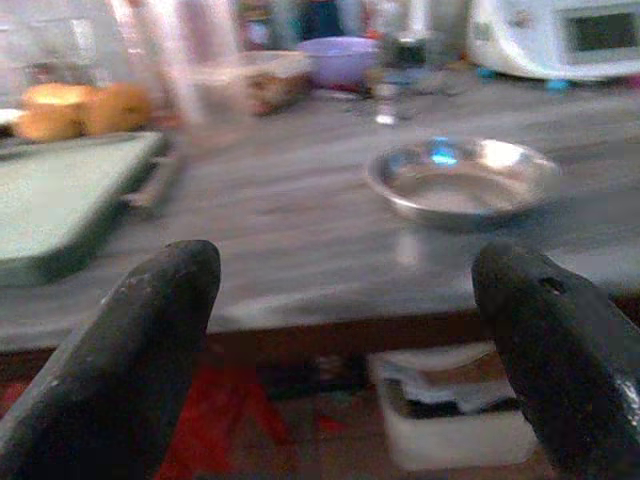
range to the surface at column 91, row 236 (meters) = 0.29
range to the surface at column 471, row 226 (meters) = 0.27
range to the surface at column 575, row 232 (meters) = 0.26
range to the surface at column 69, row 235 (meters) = 0.29
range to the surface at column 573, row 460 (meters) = 0.07
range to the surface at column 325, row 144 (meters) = 0.43
